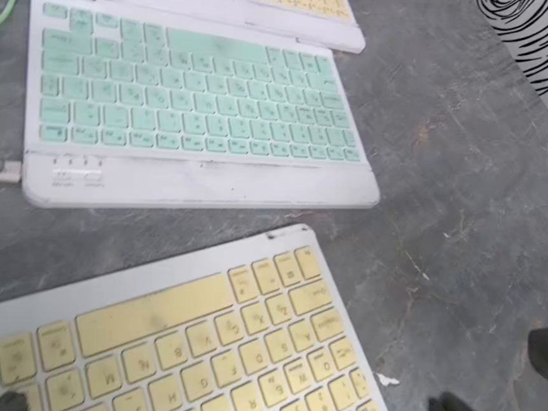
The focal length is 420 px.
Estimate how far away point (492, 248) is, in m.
0.354
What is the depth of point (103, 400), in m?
0.194
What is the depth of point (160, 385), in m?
0.204
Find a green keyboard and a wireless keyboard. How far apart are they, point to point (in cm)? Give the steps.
Green keyboard: at (143, 85), depth: about 28.0 cm
Wireless keyboard: at (189, 372), depth: about 21.2 cm
Gap across the image: about 15.1 cm
Depth gap = 28.0 - 21.2 = 6.8 cm
Straight-line distance = sqrt(gap across the image^2 + depth gap^2) = sqrt(15.1^2 + 6.8^2) = 16.6 cm
